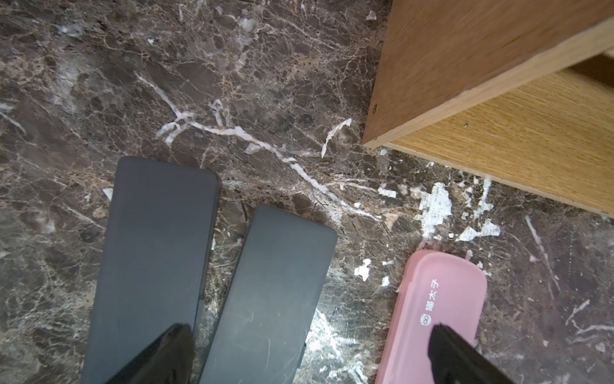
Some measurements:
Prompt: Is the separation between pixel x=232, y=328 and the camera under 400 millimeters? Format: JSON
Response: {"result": true}

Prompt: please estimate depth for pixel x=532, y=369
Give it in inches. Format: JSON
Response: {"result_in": 10.0}

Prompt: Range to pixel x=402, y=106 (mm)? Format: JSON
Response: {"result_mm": 161}

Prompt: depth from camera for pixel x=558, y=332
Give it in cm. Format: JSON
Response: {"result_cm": 25.8}

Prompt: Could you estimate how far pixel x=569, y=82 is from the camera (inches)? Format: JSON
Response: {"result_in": 9.3}

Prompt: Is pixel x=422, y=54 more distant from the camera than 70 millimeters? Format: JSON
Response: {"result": true}

